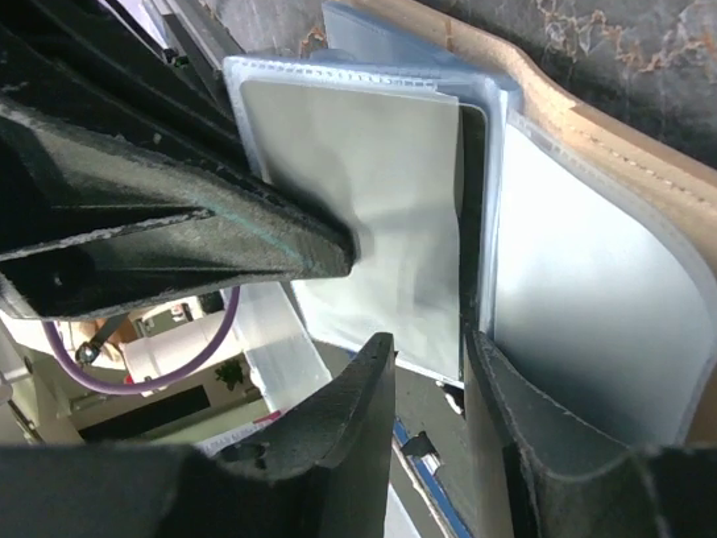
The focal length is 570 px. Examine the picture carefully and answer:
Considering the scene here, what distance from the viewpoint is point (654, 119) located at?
0.079 m

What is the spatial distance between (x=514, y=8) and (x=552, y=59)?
0.044ft

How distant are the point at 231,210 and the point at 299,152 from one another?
0.069 feet

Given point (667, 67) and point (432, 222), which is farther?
point (432, 222)

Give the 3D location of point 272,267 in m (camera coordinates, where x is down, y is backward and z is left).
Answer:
(0.000, -0.151, 0.022)

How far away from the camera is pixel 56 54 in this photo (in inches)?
5.09

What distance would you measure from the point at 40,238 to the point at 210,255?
0.037 meters

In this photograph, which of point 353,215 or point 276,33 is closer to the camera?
point 353,215

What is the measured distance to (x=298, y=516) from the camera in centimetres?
5.0

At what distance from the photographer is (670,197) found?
74 mm

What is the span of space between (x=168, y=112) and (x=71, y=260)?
5.0cm

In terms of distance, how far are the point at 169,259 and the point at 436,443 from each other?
0.120m

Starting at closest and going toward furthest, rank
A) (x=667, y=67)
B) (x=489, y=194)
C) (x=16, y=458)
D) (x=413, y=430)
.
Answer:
(x=16, y=458), (x=667, y=67), (x=489, y=194), (x=413, y=430)

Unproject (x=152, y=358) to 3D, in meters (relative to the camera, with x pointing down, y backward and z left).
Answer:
(0.135, -0.908, 0.308)

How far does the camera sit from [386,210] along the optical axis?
136 mm

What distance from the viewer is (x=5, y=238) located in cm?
14.3

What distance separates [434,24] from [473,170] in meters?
0.034

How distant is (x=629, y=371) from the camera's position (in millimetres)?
92

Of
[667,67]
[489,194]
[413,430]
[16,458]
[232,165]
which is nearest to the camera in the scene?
[16,458]

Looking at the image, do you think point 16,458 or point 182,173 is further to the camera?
point 182,173

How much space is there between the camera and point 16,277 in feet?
0.481

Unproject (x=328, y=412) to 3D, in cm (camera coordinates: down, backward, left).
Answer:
(2.3, -9.2, 0.4)

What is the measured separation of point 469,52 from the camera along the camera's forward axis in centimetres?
11.2
